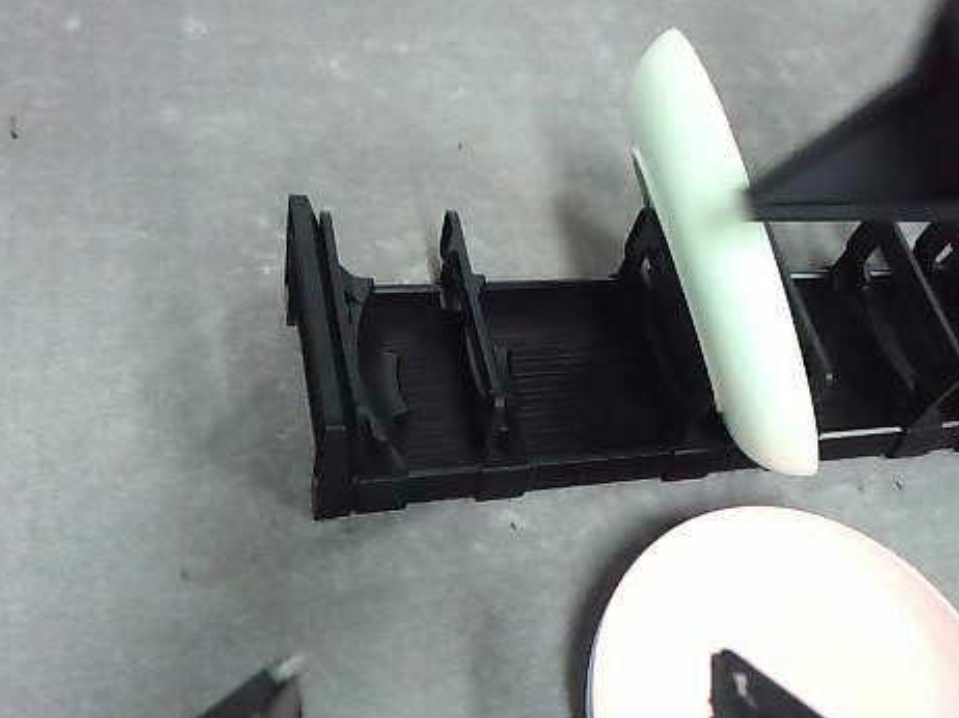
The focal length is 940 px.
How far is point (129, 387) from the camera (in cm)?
43.0
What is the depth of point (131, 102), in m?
0.51
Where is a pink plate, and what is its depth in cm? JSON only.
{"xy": [827, 685], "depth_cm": 43.5}
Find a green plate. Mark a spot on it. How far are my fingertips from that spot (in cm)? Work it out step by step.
Where the fingertips would meet: pixel (514, 684), depth ≈ 12.3 cm
Green plate: pixel (719, 270), depth ≈ 32.8 cm
Ahead = object depth - fingertip depth = 32.8 - 12.3 = 20.5 cm
Right of the fingertips ≈ 7.3 cm
Down from the fingertips ≈ -9.5 cm
Distance = √(ahead² + right² + down²) = √(20.5² + 7.3² + (-9.5)²) = 23.7 cm
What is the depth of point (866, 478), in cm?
50.2
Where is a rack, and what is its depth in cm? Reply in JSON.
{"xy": [534, 395], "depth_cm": 46.7}
